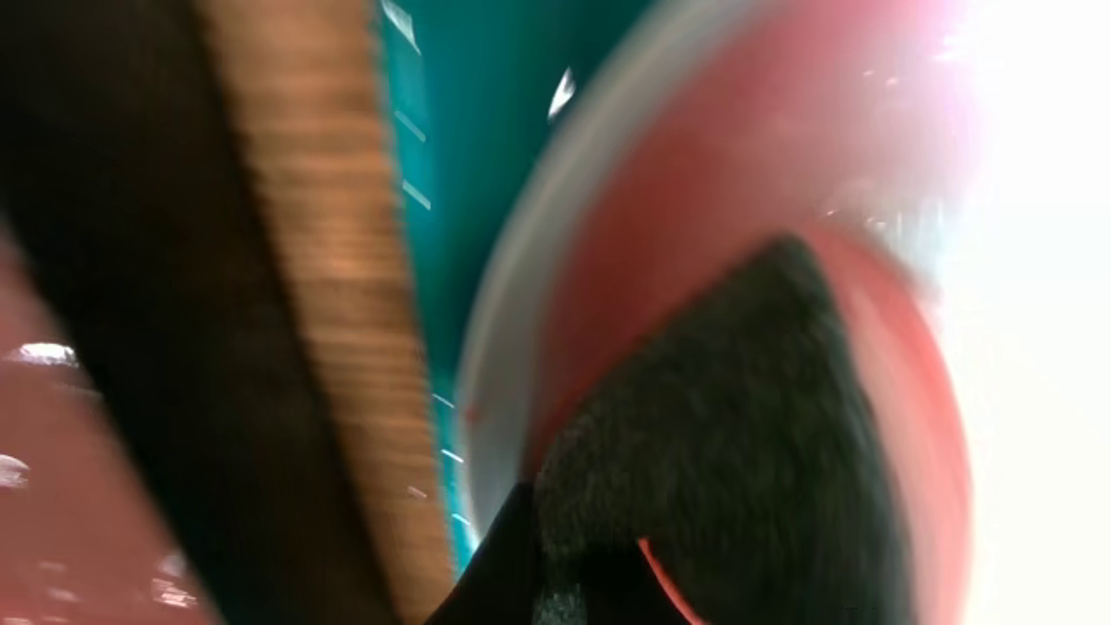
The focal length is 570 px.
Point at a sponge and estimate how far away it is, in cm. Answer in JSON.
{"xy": [716, 459], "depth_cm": 8.4}
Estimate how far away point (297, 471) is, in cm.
11.3
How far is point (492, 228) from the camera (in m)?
0.083
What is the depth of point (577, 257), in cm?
8.3
